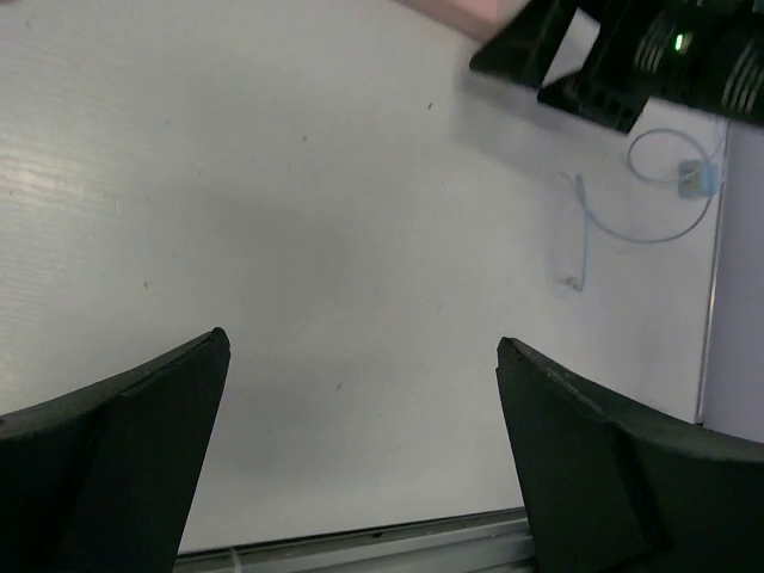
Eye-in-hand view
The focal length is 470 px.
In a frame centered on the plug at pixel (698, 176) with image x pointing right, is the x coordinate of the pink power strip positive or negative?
negative
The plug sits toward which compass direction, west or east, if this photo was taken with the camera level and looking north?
east
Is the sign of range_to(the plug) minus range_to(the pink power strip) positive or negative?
positive
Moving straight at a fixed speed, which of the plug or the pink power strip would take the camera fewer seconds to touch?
the pink power strip
